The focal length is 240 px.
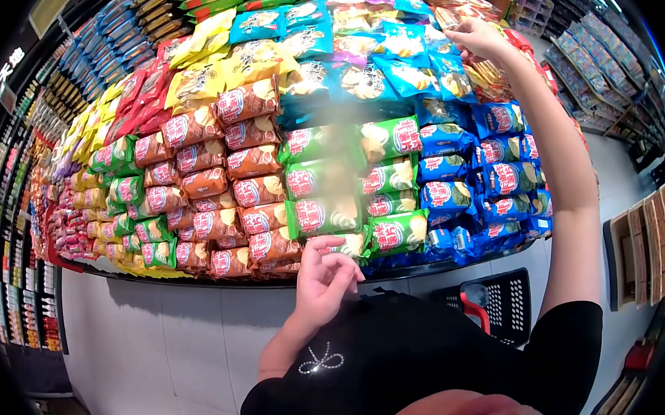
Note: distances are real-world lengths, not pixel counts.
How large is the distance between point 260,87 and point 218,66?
0.420 ft

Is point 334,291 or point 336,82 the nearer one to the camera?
point 334,291

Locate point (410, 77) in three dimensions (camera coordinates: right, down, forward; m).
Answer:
(0.113, -0.191, 0.292)

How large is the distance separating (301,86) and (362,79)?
0.300 feet

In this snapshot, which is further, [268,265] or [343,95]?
[268,265]

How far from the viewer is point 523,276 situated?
78.3 cm

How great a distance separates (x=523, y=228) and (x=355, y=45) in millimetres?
442

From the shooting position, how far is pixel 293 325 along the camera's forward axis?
26.7 centimetres

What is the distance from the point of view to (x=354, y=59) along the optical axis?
294 millimetres

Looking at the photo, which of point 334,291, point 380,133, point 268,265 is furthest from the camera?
point 268,265

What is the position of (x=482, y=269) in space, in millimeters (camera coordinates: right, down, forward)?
(1021, 420, 1321)

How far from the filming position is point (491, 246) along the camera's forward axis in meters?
0.439

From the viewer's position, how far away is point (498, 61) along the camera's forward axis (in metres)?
0.201

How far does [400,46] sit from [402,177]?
224mm

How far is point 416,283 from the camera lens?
1315mm

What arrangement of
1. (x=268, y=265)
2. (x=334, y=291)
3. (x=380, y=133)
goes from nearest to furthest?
(x=334, y=291)
(x=380, y=133)
(x=268, y=265)

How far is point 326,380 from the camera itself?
0.345 meters

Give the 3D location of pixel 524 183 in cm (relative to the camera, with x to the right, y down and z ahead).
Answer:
(30.5, -3.8, 27.9)

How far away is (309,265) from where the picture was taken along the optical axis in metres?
0.250

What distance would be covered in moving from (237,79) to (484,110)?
376 mm

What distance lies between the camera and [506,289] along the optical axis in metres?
0.932

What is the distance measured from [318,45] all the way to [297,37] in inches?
1.78
